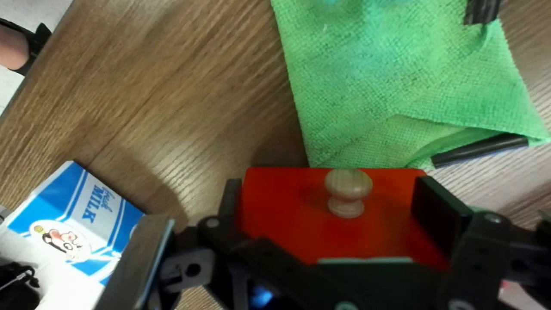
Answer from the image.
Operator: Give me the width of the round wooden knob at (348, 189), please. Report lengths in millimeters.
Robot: 20 mm
